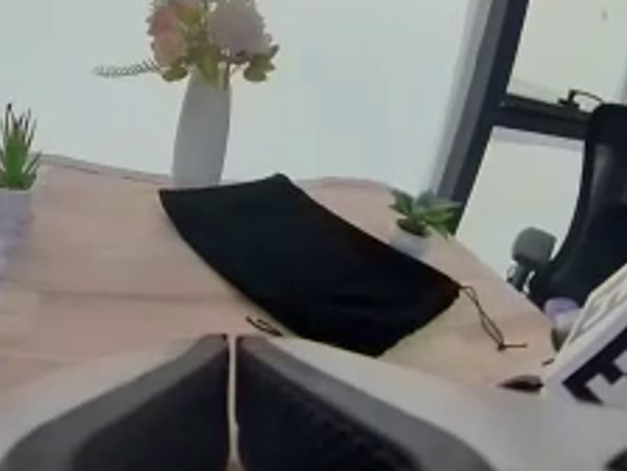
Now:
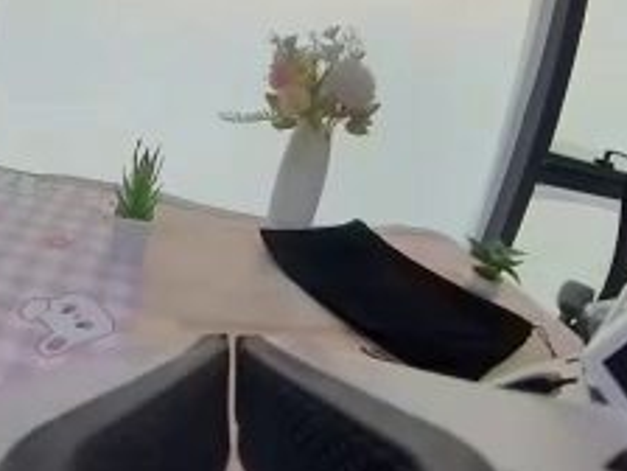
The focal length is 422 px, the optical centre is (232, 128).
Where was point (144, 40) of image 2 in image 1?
[61, 1]
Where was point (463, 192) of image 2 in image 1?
[418, 138]
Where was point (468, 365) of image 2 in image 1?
[379, 335]
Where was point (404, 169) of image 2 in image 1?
[347, 119]
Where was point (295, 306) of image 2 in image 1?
[189, 273]
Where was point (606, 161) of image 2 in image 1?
[569, 101]
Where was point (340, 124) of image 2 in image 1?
[237, 71]
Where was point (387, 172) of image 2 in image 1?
[327, 123]
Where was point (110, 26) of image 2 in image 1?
out of view
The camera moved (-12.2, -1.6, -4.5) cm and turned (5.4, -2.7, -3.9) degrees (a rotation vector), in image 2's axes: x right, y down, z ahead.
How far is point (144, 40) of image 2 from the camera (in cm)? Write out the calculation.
Match in image 1: (61, 1)
Lens distortion: too large to triangulate
Estimated depth ≈ 103.5 cm
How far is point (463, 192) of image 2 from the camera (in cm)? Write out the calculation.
Match in image 1: (418, 138)
Lens distortion: too large to triangulate
Estimated depth ≈ 122.5 cm
